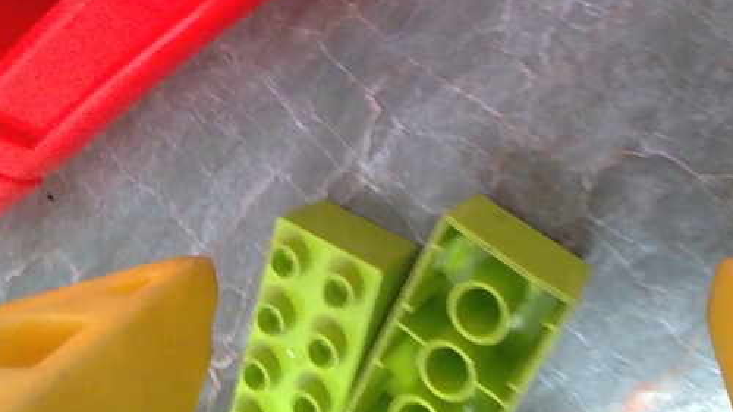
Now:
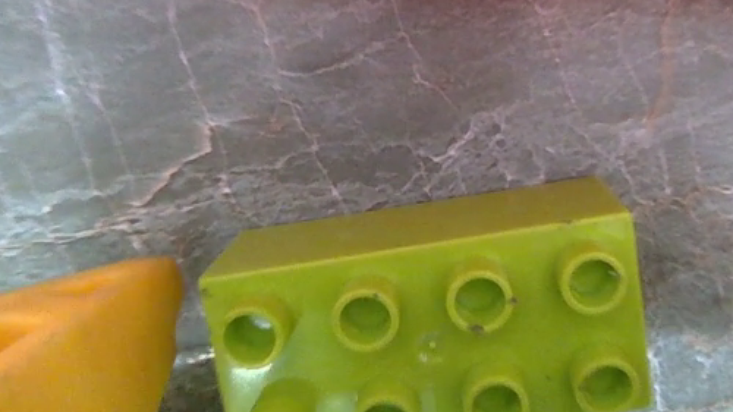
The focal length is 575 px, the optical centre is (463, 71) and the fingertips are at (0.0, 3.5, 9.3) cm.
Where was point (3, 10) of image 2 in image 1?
[258, 99]
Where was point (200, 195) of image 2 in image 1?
[390, 139]
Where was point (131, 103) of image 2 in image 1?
[331, 108]
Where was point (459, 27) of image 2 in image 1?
out of view
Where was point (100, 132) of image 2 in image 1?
[325, 133]
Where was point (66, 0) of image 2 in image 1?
[278, 75]
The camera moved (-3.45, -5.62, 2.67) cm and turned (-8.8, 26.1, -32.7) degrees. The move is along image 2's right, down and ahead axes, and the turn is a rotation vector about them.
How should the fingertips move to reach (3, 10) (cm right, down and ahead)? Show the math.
Match in image 1: (258, 99)
Lens distortion: small
With the camera's turn undone = (258, 99) rotated by (8.8, -26.1, 32.7) degrees = (-63, -242)
Parallax in y = -242 - 10 = -252 px
Pixels from centre = -242 - 71 = -313 px
Depth = (focal length * move down - pixels from centre * move ahead) / parallax = (575 * (-5.62) - (-313) * 2.67) / (-252) = (-3231.5 - (-835.71)) / (-252) = -2395.79 / (-252) = 9.5 cm
Right of the camera = (x - centre x) * depth / focal length = (3 - 463) * 9.5 / 575 = -7.6 cm
Down from the camera = (y - centre y) * depth / focal length = (10 - 71) * 9.5 / 575 = -1.0 cm
From the fingertips = (right, down, depth) - fingertips = (-7.6, -1.0, 9.5) - (0.0, 3.5, 9.3) = (-7.6, -4.5, 0.2) cm
Would closing now pinch that exact spot? no
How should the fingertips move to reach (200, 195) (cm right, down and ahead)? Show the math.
Match in image 1: (390, 139)
Lens distortion: small
With the camera's turn undone = (390, 139) rotated by (8.8, -26.1, 32.7) degrees = (96, -86)
Parallax in y = -86 - 195 = -281 px
Pixels from centre = -86 - 71 = -157 px
Depth = (focal length * move down - pixels from centre * move ahead) / parallax = (575 * (-5.62) - (-157) * 2.67) / (-281) = (-3231.5 - (-419.19)) / (-281) = -2812.31 / (-281) = 10.0 cm
Right of the camera = (x - centre x) * depth / focal length = (200 - 463) * 10.0 / 575 = -4.6 cm
Down from the camera = (y - centre y) * depth / focal length = (195 - 71) * 10.0 / 575 = 2.2 cm
From the fingertips = (right, down, depth) - fingertips = (-4.6, 2.2, 10.0) - (0.0, 3.5, 9.3) = (-4.6, -1.3, 0.7) cm
Would closing now pinch that exact spot? maybe
